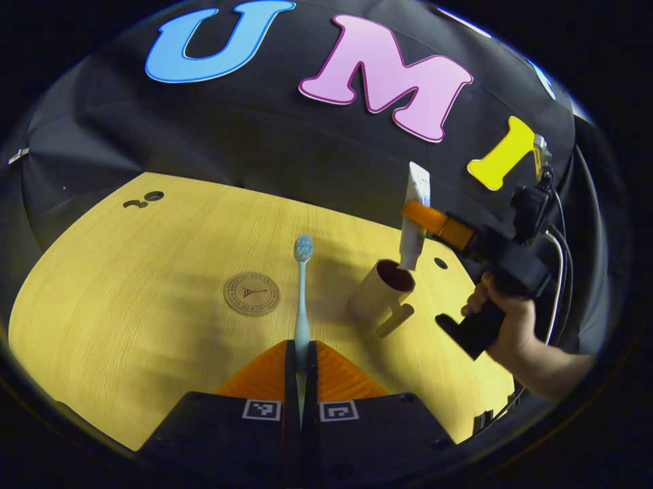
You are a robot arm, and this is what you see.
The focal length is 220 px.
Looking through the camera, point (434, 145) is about 45 cm away.
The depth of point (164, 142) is 37 cm.
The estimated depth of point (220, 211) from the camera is 45 cm.
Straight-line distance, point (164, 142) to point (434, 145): 68 cm.
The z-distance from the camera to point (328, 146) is 46 cm.
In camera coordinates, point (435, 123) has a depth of 40 cm.
